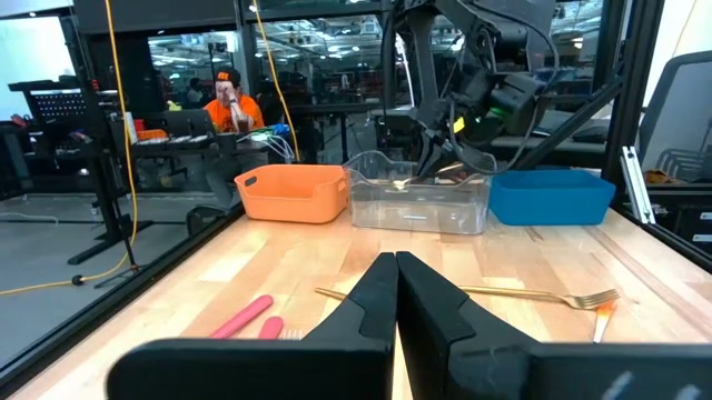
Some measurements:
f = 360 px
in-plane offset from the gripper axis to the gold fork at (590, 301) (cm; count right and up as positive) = 25, -18
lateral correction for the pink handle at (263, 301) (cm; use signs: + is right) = -12
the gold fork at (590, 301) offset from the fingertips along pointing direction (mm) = 240
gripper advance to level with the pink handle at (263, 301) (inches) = 10
